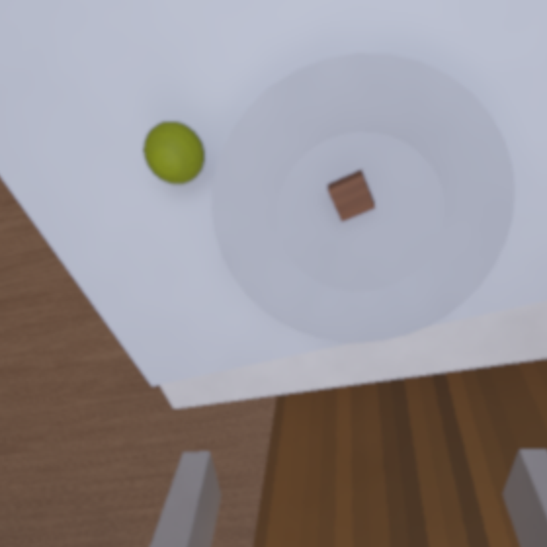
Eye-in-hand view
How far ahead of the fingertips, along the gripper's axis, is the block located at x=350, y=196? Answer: 25.9 cm
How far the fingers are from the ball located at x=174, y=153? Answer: 26.7 cm
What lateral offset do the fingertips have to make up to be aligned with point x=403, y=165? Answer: right 4.7 cm
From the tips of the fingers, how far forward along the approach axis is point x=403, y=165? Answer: 27.2 cm
